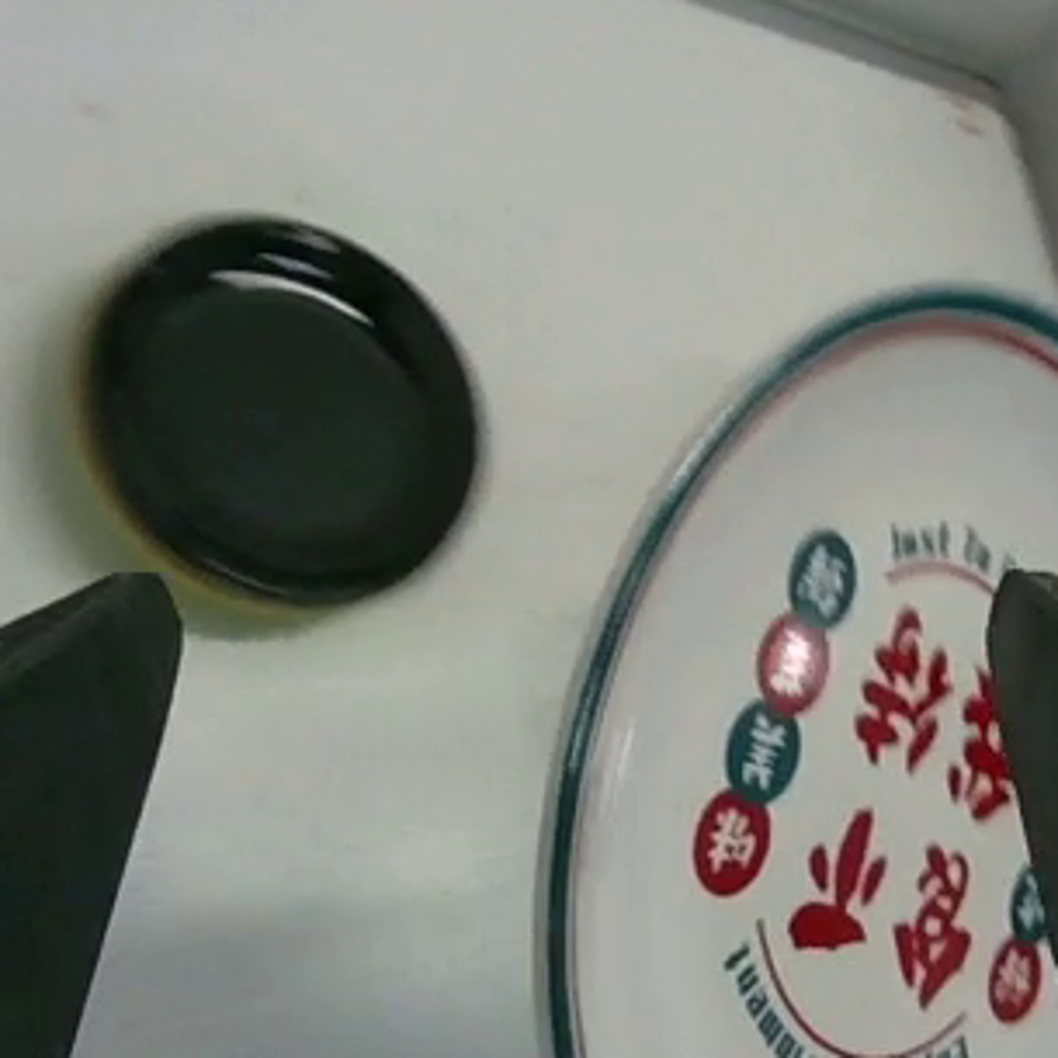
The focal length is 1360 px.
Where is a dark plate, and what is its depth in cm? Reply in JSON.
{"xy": [282, 407], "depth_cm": 50.3}
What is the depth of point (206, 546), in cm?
45.3
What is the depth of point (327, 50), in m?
0.612
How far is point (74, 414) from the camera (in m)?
0.477
